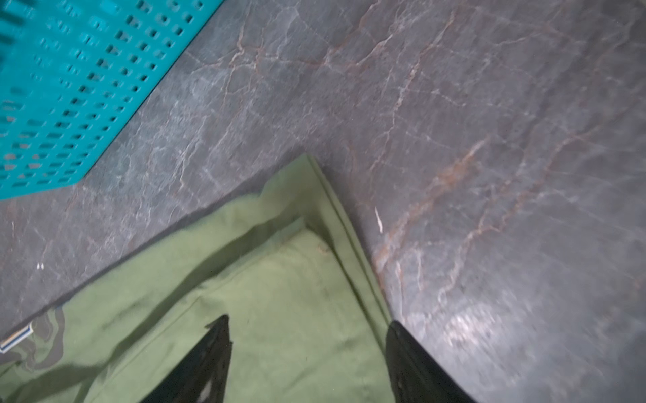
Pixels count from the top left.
1. If the camera were level and pointing due south, would the teal basket @ (88, 55) be toward the west or east?
(1) west (2) east
2
2. Sliding the teal basket @ (88, 55) straight sideways out of the frame, which way is the shorter trip, right or left?
(1) right (2) left
2
